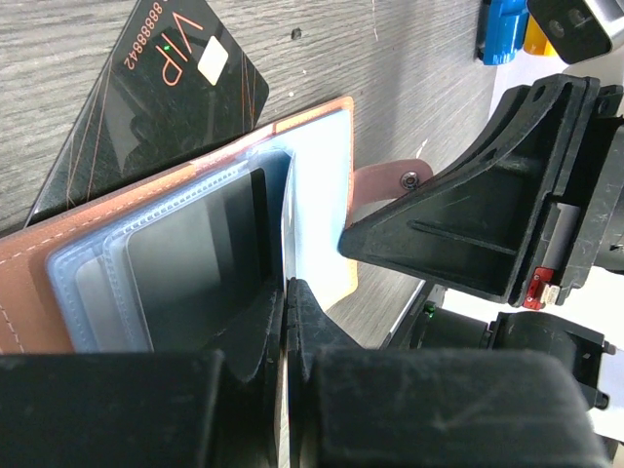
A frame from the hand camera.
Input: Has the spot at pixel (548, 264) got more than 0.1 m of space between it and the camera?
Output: Yes
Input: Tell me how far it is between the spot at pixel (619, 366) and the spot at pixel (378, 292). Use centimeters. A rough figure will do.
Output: 20 cm
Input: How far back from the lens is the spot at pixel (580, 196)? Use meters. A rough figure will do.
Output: 0.18 m
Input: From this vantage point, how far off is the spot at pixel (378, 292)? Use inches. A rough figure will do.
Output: 12 in
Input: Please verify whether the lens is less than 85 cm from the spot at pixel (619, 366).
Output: Yes
